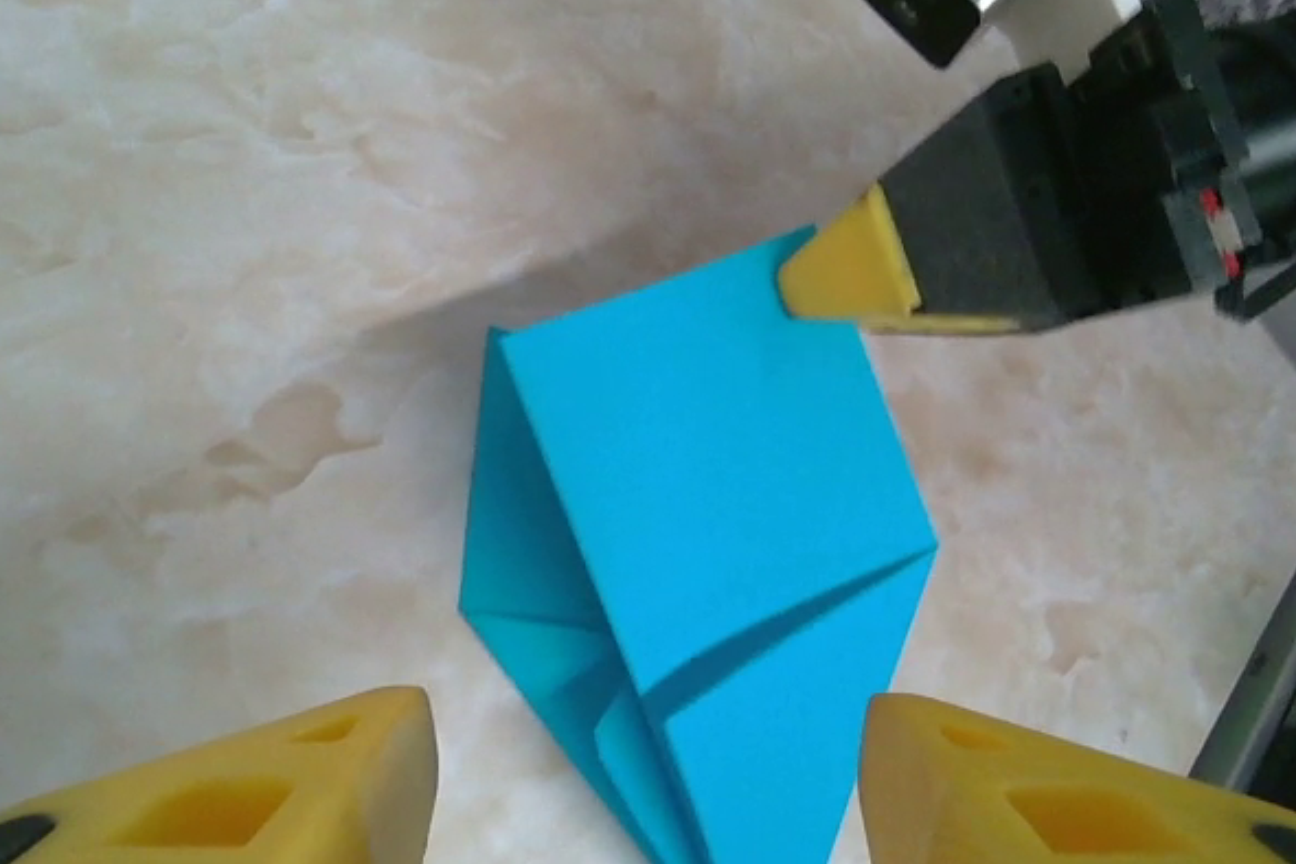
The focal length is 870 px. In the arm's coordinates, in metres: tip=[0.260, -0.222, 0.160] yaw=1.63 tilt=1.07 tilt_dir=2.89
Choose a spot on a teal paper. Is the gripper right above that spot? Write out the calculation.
Teal paper: pixel (702, 533)
Spot straight below the gripper: (353, 834)
Offset right in the picture ≈ 0.065 m
Offset up in the picture ≈ 0.070 m
Picture right, in the arm's axes = (cos(yaw), sin(yaw)) = (cos(1.63), sin(1.63)) = (-0.059, 0.998)
Picture up, in the arm's axes = (-sin(yaw), cos(yaw)) = (-0.998, -0.059)
Move = offset right · picture right + offset up · picture up = 0.065 · (-0.059, 0.998) + 0.070 · (-0.998, -0.059) = (-0.074, 0.061) m
Target = tip + move = (0.260, -0.222) + (-0.074, 0.061) = (0.186, -0.161) m
Distance to move = √((-0.074)² + 0.061²) = 0.096 m
Lined up (within 0.02 m)? 0.096 ≥ 0.02, so no
